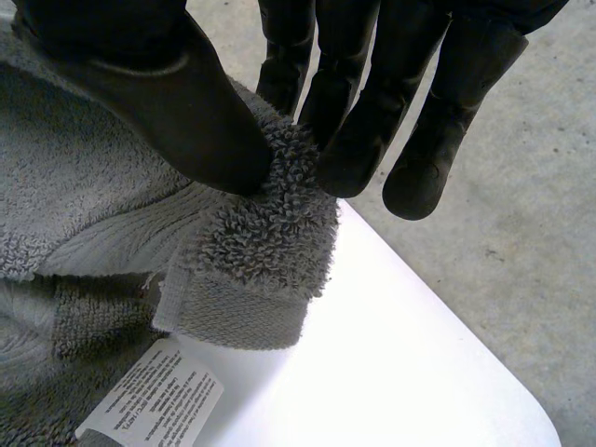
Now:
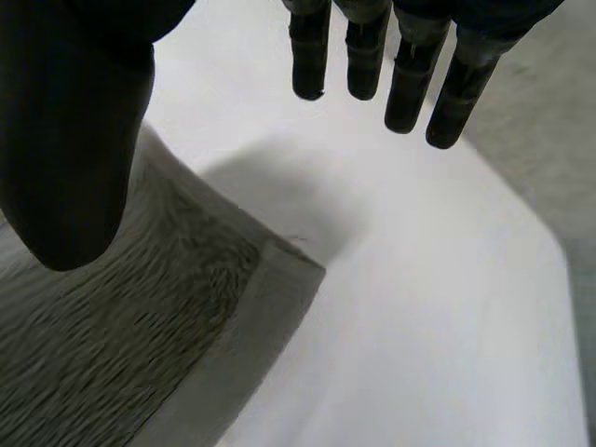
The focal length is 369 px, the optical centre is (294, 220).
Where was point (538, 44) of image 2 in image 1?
[503, 233]
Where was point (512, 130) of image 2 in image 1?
[490, 302]
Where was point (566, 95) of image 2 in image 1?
[533, 276]
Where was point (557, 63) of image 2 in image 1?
[521, 250]
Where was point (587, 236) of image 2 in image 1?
[573, 408]
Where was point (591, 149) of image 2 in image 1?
[562, 325]
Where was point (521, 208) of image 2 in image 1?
[507, 377]
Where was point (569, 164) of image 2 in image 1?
[544, 337]
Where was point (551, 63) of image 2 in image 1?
[516, 249]
